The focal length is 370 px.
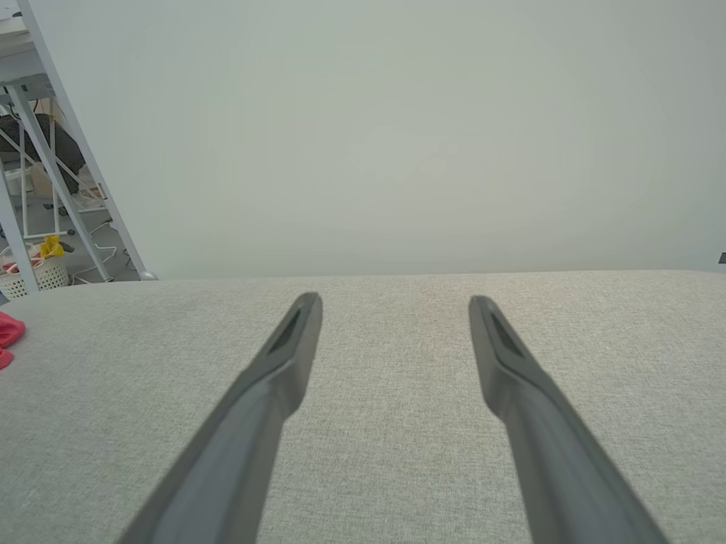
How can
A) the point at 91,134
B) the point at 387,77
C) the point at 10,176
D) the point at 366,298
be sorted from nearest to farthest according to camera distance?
1. the point at 366,298
2. the point at 387,77
3. the point at 91,134
4. the point at 10,176

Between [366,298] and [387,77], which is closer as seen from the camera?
[366,298]

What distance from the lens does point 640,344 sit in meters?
0.305

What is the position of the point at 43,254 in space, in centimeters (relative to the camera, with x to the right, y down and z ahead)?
(-116.6, -6.5, 137.5)

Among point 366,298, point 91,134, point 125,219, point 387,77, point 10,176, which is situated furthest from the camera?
point 10,176

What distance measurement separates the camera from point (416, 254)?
0.683 metres

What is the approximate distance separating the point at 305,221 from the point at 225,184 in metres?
0.166

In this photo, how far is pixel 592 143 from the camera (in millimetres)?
525

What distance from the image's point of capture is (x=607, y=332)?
326mm

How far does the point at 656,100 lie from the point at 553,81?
0.143 m

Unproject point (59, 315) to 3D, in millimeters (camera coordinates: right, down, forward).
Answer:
(-394, 57, 490)

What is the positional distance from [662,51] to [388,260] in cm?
50.4

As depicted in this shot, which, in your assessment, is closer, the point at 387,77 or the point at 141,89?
the point at 387,77

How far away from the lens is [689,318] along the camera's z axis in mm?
331

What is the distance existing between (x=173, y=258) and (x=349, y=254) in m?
0.413

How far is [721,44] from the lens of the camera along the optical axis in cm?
43.0

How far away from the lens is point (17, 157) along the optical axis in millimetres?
2131

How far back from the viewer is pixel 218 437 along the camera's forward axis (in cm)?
6.5

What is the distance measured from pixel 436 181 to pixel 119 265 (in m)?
1.547

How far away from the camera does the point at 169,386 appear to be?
33.2 centimetres

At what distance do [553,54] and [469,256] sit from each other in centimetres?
32.9

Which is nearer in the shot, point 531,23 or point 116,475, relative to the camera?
point 116,475

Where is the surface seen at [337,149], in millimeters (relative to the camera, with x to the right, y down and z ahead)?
(-42, -205, 623)
